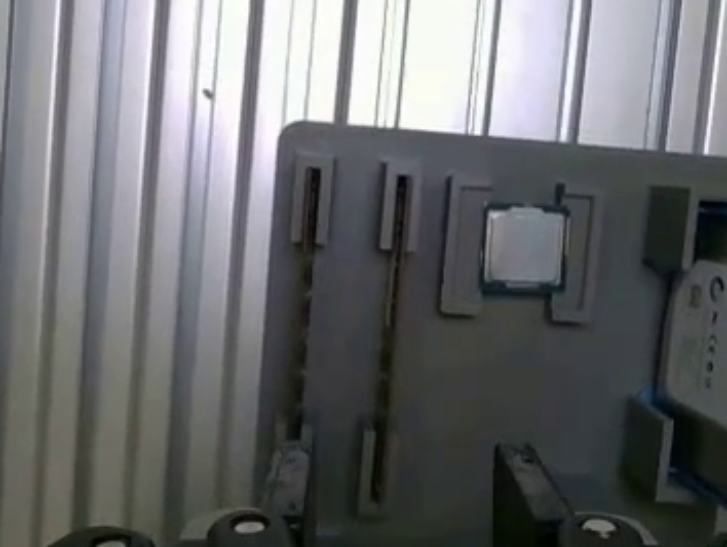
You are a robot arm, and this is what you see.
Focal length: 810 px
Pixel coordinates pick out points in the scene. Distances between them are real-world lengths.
1. Could you work out the distance between point <33, 525> and point <452, 356>?
roughly 20.0 centimeters
2. How far is point <652, 118> to the gray holder located at <510, 399>?
roughly 13.7 centimeters
3. Depth reading at the gray holder located at <510, 399>?
roughly 35.7 centimeters
4. Find the distance between point <33, 525> and the camera.
roughly 36.0 centimeters
